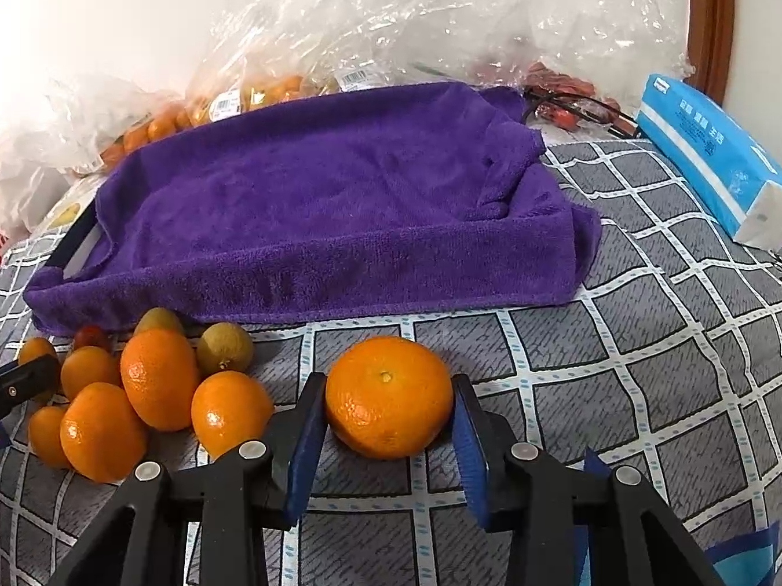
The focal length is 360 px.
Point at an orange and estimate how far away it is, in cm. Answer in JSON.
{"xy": [389, 390], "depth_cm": 10.0}
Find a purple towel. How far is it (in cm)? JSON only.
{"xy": [402, 200], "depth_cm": 19.8}
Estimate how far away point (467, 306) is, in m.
0.146
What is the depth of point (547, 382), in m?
0.121
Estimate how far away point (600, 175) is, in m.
0.208
